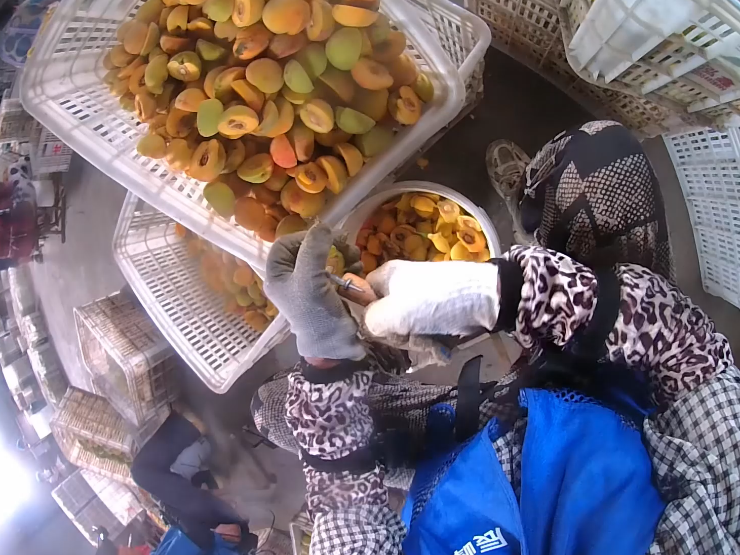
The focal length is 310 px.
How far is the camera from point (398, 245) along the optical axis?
0.529 meters

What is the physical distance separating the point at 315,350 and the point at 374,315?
0.212 feet

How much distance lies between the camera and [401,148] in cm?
35.4

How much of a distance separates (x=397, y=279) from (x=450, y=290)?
46 millimetres

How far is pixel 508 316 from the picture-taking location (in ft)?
0.754

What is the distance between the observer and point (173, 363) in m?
1.050

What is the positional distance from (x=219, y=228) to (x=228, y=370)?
46.8cm

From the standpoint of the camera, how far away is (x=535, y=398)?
0.206 meters

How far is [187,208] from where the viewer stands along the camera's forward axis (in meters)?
0.343

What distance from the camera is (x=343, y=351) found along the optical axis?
0.905 ft

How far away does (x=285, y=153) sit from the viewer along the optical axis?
36.5 centimetres

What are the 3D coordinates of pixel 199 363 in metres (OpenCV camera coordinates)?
(-0.414, 0.204, 0.652)

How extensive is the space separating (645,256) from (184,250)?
1.072m

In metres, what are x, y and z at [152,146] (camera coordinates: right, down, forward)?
(-0.302, -0.183, 0.325)

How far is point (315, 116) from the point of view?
0.324 meters

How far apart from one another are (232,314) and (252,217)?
0.532 m

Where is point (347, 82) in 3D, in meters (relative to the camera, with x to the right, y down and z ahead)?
(-0.028, -0.228, 0.312)
